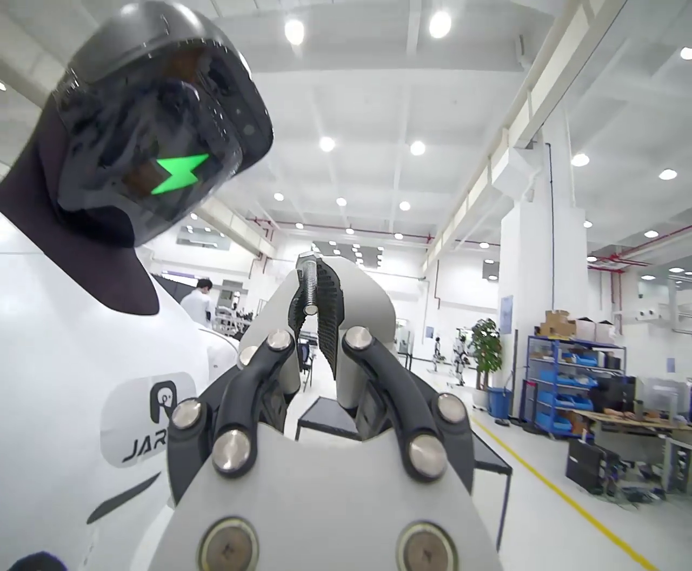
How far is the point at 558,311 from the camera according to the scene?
4.876 metres

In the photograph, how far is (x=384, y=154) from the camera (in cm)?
547.9

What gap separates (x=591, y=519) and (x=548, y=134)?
5.845 metres

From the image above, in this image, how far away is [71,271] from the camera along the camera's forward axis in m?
0.197

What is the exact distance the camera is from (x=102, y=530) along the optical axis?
0.160m

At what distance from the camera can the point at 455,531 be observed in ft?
0.150

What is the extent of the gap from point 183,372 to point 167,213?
165mm

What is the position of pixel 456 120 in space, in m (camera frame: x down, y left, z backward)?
(-2.811, -2.203, -4.542)

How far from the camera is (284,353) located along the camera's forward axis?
3.28 inches

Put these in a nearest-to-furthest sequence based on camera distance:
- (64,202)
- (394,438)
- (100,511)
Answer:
(394,438) → (100,511) → (64,202)

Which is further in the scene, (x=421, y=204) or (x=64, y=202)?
(x=421, y=204)

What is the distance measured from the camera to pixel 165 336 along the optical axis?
24.9 cm

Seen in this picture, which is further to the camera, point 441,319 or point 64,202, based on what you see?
point 441,319

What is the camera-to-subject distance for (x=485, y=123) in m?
4.505

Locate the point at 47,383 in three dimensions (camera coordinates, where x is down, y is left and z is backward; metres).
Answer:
(0.064, 0.170, -0.145)

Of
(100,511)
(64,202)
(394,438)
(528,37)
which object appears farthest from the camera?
(528,37)

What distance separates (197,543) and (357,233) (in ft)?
28.467

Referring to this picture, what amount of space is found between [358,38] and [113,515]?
529.7 cm

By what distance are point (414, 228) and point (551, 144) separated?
4.012m

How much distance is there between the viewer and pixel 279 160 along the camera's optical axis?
6.112m

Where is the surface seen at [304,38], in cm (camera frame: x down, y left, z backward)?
(-371.4, 45.3, -389.5)

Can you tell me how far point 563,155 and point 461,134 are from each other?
6.788 ft

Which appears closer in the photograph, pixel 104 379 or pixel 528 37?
pixel 104 379
